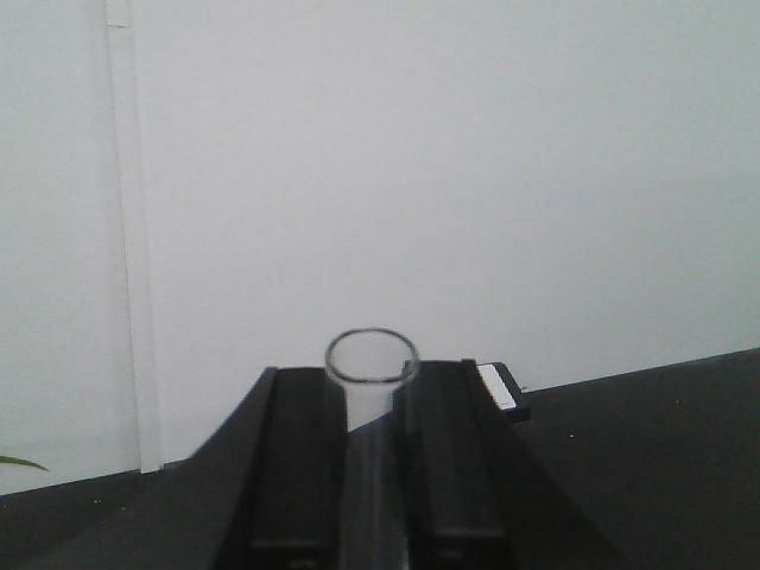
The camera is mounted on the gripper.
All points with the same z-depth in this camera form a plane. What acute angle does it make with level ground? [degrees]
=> 75
